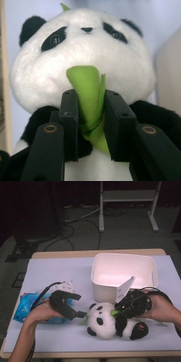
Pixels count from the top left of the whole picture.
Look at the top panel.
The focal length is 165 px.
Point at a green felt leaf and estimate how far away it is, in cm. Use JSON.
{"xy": [85, 81], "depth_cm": 9.8}
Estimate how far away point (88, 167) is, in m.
0.09
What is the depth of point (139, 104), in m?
0.11
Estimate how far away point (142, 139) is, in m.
0.06
